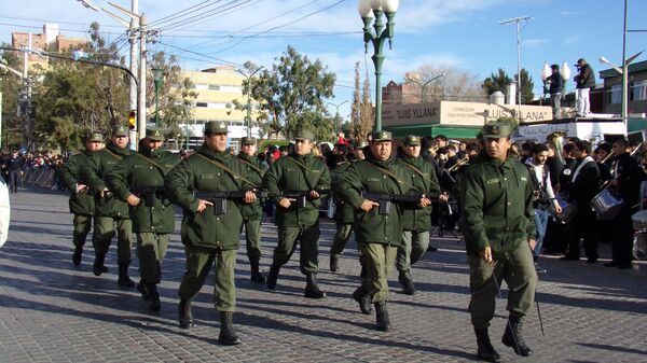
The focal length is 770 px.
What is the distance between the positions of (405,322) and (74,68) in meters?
40.6

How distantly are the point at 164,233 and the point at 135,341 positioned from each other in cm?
203

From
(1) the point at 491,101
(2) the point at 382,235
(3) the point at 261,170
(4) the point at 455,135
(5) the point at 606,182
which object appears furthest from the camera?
(1) the point at 491,101

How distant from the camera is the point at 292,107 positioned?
4662 cm

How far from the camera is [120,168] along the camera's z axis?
8812 millimetres

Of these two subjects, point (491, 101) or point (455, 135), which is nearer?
point (455, 135)

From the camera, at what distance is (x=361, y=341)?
6953mm

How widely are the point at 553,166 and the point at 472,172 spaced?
735 cm

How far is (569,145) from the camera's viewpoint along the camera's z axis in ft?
41.0

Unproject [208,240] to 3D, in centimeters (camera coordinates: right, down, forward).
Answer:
(-104, 54, 702)

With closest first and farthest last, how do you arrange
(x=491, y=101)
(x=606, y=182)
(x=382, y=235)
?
(x=382, y=235) < (x=606, y=182) < (x=491, y=101)

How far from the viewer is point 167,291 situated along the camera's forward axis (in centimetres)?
948

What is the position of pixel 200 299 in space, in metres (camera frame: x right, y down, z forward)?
(-1.41, 1.35, 8.81)

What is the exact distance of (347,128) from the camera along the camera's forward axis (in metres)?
53.6

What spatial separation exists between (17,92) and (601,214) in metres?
62.0

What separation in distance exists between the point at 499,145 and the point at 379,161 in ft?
5.35

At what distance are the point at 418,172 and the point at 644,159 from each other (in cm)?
572

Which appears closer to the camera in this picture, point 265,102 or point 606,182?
point 606,182

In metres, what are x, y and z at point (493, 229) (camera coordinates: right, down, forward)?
(1.39, 0.40, 6.30)

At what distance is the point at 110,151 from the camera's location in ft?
34.1

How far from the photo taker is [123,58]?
41.8 m

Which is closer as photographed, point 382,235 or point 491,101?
point 382,235

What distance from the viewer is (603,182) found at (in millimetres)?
12305
